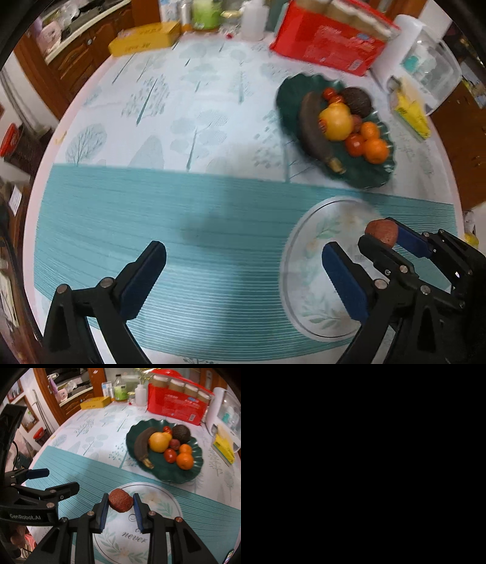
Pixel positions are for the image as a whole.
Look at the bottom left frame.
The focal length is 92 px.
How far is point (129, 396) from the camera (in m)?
0.395
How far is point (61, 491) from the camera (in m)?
0.085
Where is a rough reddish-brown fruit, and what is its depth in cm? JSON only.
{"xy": [120, 502], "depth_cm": 9.6}
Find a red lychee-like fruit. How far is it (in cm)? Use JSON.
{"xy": [174, 444], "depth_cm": 20.9}
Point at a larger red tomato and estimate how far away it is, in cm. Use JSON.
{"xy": [170, 455], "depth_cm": 19.9}
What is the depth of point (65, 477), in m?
0.237
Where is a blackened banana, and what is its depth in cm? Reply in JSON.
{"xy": [141, 446], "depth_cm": 21.1}
